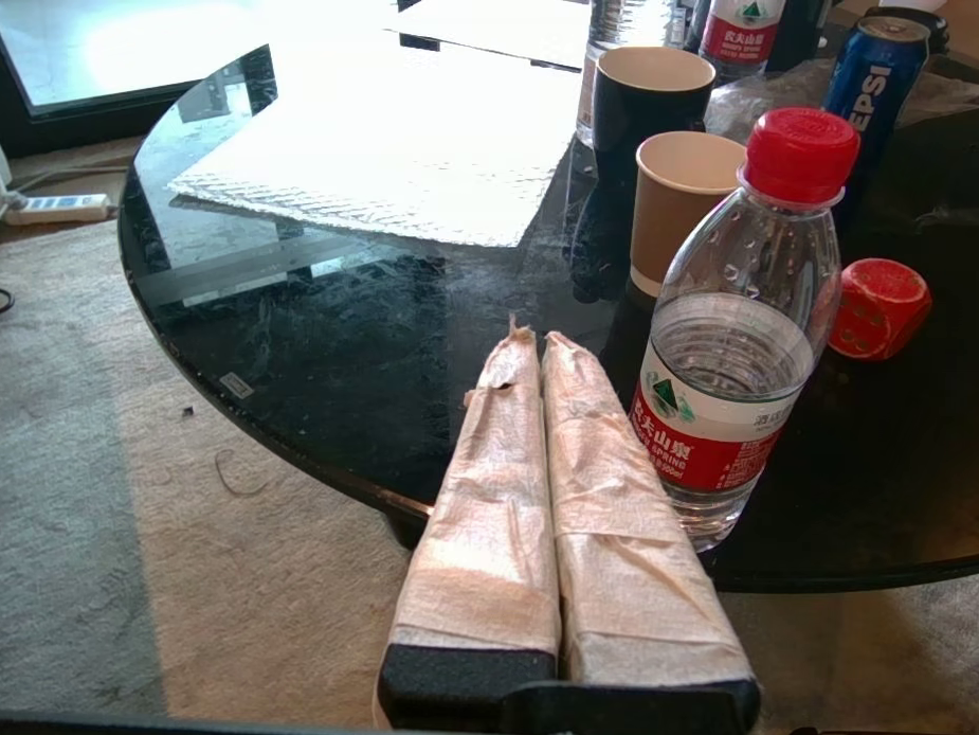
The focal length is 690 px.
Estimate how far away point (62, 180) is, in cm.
146.7
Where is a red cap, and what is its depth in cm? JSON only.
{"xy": [803, 141], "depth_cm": 20.5}
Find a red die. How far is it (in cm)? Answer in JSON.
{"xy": [888, 300], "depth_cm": 41.5}
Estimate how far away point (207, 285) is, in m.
0.50
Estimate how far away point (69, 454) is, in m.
0.95
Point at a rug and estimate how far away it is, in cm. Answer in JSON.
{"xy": [182, 578], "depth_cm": 82.0}
